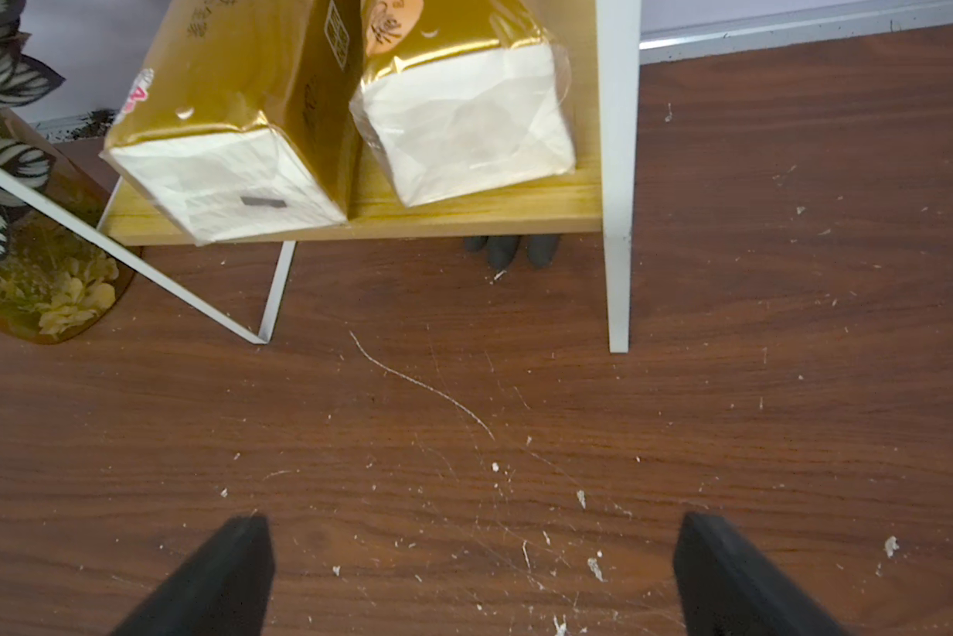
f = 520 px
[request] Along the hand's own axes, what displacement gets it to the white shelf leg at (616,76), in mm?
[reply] 50 millimeters right, 60 millimeters up and 107 millimeters forward in the hand's frame.
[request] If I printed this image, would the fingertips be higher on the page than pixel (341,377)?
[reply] No.
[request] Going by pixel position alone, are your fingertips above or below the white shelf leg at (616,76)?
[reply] In the picture, the fingertips are below the white shelf leg at (616,76).
